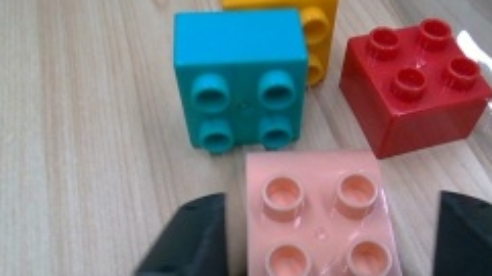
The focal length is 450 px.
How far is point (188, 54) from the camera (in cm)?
10.2
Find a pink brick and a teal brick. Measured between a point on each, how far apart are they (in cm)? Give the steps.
Pink brick: at (323, 268), depth ~ 8.4 cm
Teal brick: at (239, 54), depth ~ 10.3 cm
Gap across the image ~ 5.0 cm
Depth gap = 10.3 - 8.4 = 1.9 cm
Total distance = sqrt(gap across the image**2 + depth gap**2) = sqrt(5.0**2 + 1.9**2) = 5.3 cm
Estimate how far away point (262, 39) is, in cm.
10.6
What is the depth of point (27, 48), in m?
0.145
